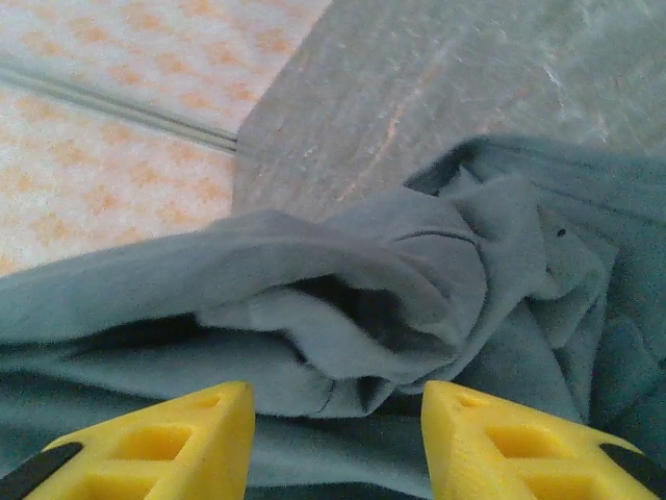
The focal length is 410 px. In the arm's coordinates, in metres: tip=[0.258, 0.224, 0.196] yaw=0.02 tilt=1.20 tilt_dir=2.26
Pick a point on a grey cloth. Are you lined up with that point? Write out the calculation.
Grey cloth: at (505, 275)
Where the gripper would land if lowered straight down: right of the picture
Error right in the picture ≈ -0.005 m
Error up in the picture ≈ 0.043 m
Picture right, in the arm's axes = (cos(yaw), sin(yaw)) = (cos(0.02), sin(0.02)) = (1.000, 0.020)
Picture up, in the arm's axes = (-sin(yaw), cos(yaw)) = (-0.020, 1.000)
Move = error right * picture right + error up * picture up = -0.005 * (1.000, 0.020) + 0.043 * (-0.020, 1.000) = (-0.006, 0.043) m
Goal = tip + move = (0.258, 0.224) + (-0.006, 0.043) = (0.252, 0.267) m
Length of the move = sqrt((-0.006)^2 + 0.043^2) = 0.043 m
Lined up (within 0.02 m)? 0.043 >= 0.02, so no
